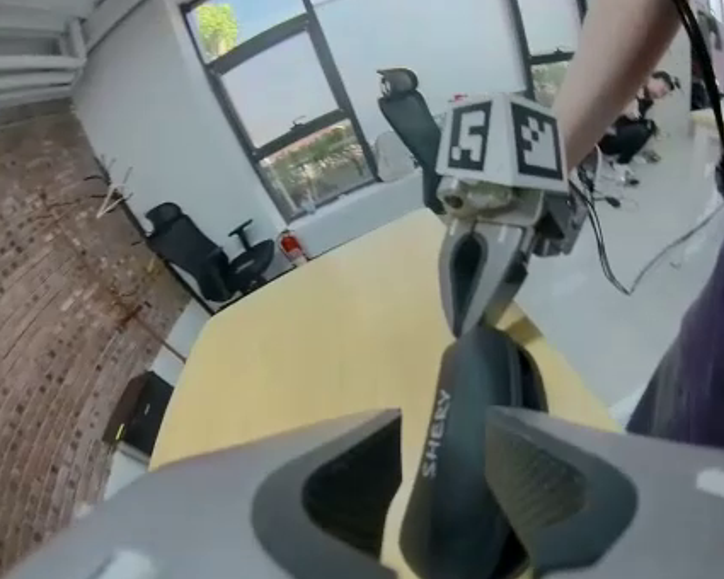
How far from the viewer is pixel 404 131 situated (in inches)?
41.65

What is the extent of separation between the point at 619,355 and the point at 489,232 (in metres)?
1.006

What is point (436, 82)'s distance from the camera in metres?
1.651

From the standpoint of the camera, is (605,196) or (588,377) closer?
(588,377)

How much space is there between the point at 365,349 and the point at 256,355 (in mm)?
202

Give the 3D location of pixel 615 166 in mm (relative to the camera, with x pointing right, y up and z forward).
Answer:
(1762, 923, 1143)

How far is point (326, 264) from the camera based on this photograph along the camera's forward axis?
515 millimetres

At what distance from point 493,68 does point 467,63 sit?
0.238 m

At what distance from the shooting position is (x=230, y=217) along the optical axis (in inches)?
78.26

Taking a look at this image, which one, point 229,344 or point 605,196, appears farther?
point 605,196

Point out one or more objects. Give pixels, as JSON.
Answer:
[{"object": "black glasses case", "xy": [472, 356]}]

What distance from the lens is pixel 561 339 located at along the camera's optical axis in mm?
819

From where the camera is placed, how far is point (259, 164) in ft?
6.736

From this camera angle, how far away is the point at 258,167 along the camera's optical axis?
2.045 m

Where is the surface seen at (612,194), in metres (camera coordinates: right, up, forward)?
(1.629, 0.654, 1.123)

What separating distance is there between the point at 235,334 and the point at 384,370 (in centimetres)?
35.1

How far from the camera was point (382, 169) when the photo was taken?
1.988m

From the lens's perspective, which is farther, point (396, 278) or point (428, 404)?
point (396, 278)
